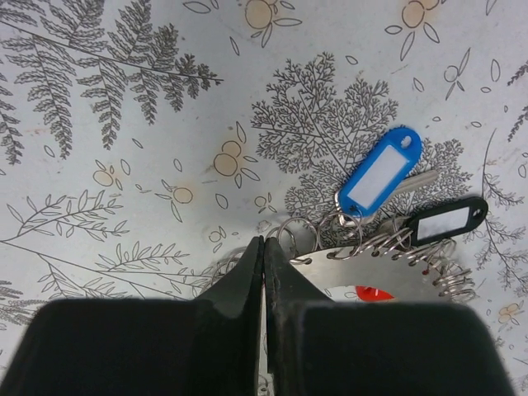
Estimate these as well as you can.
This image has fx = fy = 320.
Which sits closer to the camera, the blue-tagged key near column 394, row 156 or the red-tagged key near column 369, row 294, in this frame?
The blue-tagged key.
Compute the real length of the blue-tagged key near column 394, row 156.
2 inches.
